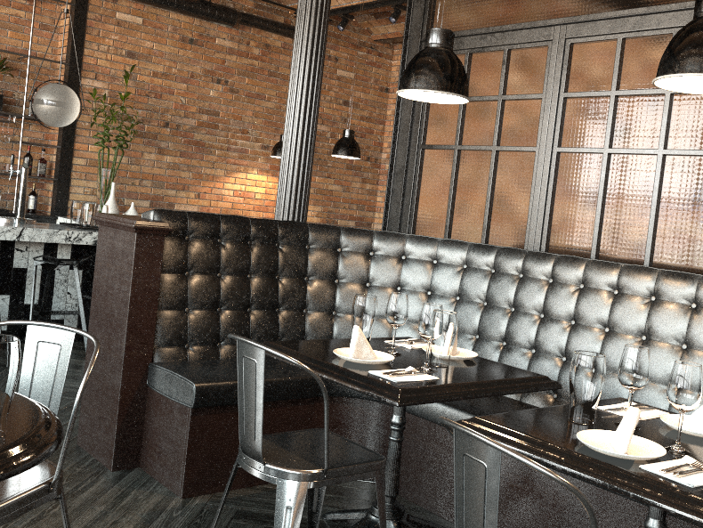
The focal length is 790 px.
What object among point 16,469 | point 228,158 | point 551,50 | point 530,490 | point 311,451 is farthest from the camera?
point 228,158

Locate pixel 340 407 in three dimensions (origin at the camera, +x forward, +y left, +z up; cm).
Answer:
(388, 5, -70)

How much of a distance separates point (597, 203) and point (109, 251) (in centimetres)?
248

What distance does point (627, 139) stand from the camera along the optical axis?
399 centimetres

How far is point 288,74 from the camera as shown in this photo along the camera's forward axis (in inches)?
370

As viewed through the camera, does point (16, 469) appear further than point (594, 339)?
No

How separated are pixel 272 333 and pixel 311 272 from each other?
0.40 m

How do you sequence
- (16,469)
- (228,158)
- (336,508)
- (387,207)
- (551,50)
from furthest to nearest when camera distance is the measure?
1. (228,158)
2. (387,207)
3. (551,50)
4. (336,508)
5. (16,469)

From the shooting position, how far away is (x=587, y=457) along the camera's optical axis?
2.01 meters

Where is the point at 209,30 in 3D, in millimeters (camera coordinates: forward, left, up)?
(8674, 1562, 2568)

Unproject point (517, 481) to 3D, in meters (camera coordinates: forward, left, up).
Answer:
(3.21, -0.67, -0.88)

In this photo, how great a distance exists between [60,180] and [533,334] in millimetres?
5674

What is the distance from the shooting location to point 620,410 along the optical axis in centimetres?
256

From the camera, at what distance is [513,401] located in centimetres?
370

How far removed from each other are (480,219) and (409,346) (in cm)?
163

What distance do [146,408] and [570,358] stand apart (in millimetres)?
1975

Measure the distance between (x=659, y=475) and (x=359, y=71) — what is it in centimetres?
868

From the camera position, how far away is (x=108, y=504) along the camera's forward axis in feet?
10.8

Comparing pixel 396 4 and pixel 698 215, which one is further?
pixel 396 4

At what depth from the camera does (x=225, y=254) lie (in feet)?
13.2

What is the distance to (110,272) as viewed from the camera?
378 cm

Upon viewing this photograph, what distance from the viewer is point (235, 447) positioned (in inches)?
141

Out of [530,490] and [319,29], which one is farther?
[319,29]
